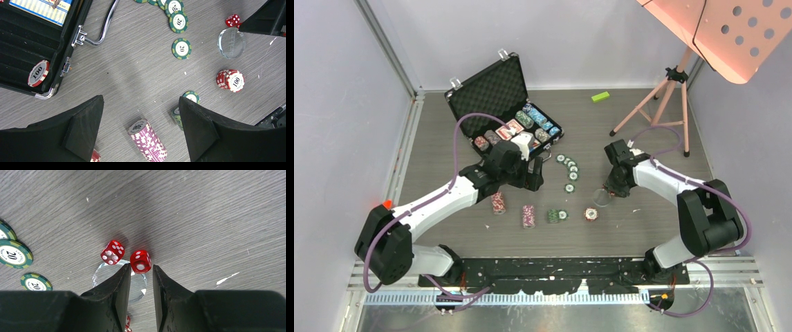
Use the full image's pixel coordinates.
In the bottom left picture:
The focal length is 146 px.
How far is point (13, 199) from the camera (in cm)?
13.5
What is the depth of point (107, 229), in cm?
14.3
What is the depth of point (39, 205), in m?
0.136
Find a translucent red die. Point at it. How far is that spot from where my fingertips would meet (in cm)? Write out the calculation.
Where the fingertips would meet: at (140, 268), depth ≈ 14.9 cm
Translucent red die: at (140, 260), depth ≈ 14.2 cm
Forward = object depth - fingertip depth = 14.2 - 14.9 = -0.7 cm
Right of the fingertips ≈ 0.0 cm
Down from the fingertips ≈ -0.8 cm
Distance = √(forward² + right² + down²) = √((-0.7)² + 0.0² + (-0.8)²) = 1.1 cm
